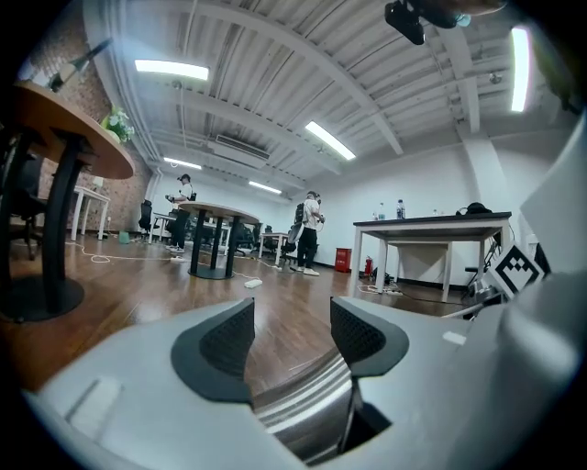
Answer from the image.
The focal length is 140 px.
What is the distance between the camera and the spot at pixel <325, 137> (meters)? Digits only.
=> 2.10
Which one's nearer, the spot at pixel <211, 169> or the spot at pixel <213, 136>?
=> spot at pixel <213, 136>
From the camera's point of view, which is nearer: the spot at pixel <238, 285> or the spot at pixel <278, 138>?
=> spot at pixel <238, 285>
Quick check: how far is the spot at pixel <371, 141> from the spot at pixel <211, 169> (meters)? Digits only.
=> 5.04
